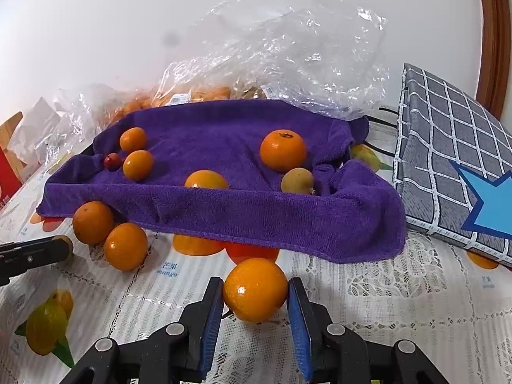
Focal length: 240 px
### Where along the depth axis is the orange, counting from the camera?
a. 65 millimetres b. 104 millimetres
b

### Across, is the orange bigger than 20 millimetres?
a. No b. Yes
b

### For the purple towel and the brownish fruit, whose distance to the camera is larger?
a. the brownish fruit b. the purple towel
a

